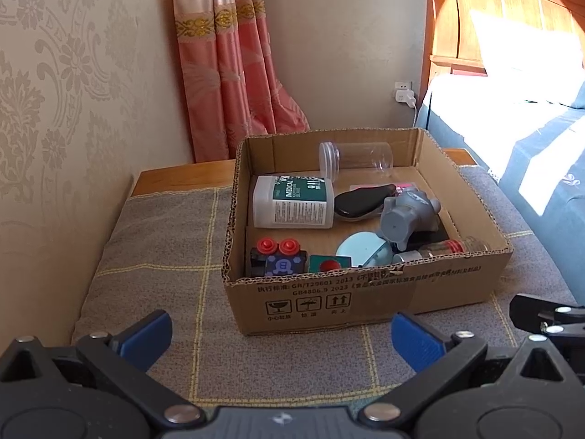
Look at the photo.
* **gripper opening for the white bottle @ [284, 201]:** 8.2 cm
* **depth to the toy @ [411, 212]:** 29.9 cm
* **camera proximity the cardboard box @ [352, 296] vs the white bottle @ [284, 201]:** the cardboard box
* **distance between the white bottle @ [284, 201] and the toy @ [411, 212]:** 12.5 cm
